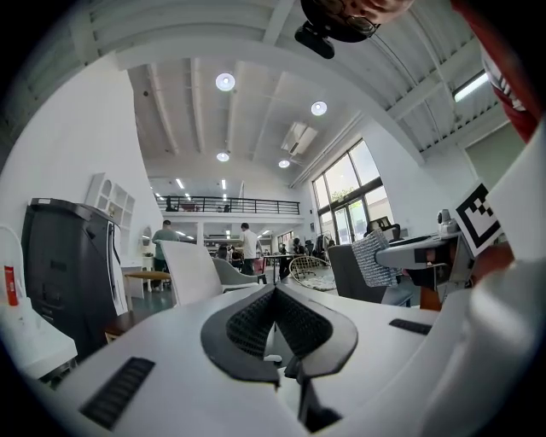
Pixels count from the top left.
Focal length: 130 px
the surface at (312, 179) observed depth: 557.8 cm
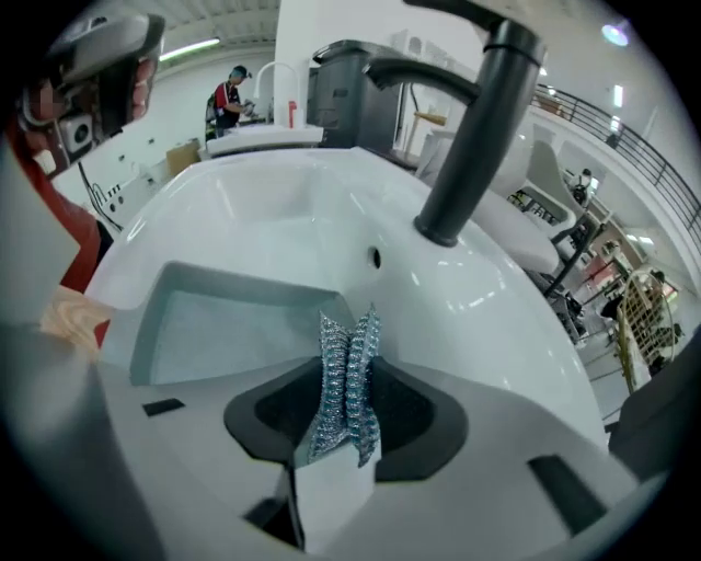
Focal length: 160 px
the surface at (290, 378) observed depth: 6.8 cm
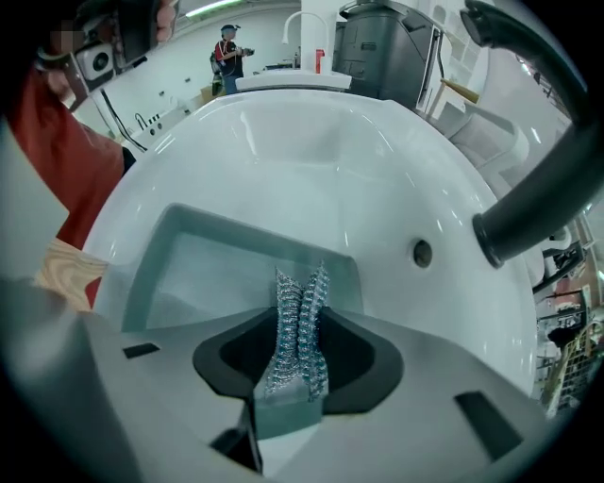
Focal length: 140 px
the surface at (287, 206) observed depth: 19.9 cm
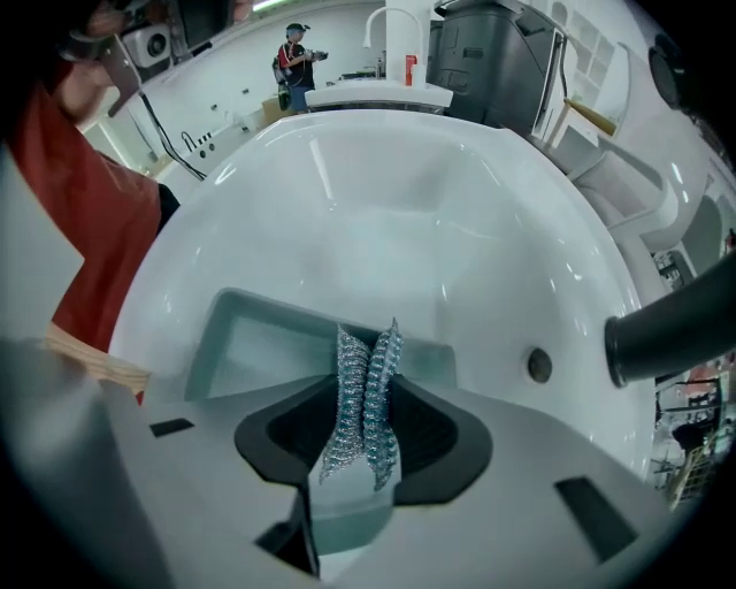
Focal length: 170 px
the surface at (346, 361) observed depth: 10.3 cm
